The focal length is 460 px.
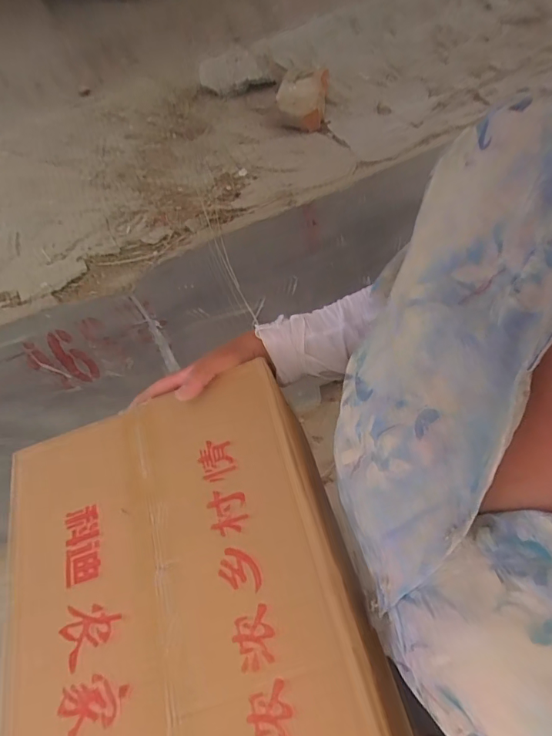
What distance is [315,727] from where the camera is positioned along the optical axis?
32.0cm

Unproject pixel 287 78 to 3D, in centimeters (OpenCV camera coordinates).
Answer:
(2.6, -64.7, 102.4)

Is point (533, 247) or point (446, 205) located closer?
point (533, 247)

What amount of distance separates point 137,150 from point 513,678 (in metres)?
1.198

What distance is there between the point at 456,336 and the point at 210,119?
1.016 meters

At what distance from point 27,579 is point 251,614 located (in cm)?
22.5

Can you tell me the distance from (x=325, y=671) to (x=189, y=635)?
113 mm

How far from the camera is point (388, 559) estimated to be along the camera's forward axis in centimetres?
29.7

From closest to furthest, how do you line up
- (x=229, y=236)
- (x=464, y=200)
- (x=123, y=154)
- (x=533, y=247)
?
(x=533, y=247)
(x=464, y=200)
(x=229, y=236)
(x=123, y=154)

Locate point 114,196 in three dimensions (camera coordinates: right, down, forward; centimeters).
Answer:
(-35.6, -37.9, 101.9)

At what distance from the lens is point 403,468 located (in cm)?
28.5

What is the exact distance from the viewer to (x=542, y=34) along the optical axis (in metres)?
1.037

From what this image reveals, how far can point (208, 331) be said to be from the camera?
1.070 meters

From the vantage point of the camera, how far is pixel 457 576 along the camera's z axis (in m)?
0.246

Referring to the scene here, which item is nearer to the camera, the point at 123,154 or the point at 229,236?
the point at 229,236

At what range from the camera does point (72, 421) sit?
1.120m

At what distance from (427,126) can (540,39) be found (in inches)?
14.69

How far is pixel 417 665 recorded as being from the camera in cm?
28.0

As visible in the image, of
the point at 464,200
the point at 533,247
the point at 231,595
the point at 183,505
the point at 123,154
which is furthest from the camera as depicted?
the point at 123,154

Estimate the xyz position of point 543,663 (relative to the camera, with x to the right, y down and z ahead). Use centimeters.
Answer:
(12.2, 13.4, 20.3)

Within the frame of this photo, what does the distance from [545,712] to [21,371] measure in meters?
1.007

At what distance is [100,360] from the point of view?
3.359 ft

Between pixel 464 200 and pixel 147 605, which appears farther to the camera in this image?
pixel 147 605
